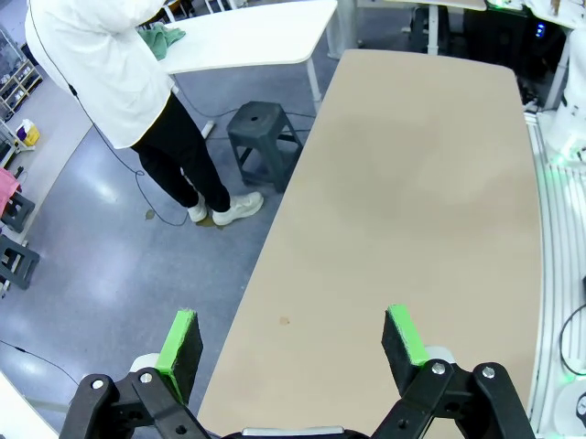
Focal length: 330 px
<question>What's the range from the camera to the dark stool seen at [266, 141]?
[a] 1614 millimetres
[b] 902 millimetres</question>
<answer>a</answer>
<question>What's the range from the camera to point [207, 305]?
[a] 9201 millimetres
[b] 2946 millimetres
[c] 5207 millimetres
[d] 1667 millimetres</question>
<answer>d</answer>
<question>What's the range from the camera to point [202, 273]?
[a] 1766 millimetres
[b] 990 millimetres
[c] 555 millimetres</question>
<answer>a</answer>
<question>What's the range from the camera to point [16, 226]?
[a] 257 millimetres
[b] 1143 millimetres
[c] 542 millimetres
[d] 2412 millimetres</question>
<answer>d</answer>
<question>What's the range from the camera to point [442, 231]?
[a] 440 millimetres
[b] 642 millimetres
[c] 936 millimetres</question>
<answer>b</answer>
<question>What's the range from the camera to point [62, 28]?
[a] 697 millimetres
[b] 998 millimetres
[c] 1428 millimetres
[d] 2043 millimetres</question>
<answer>a</answer>
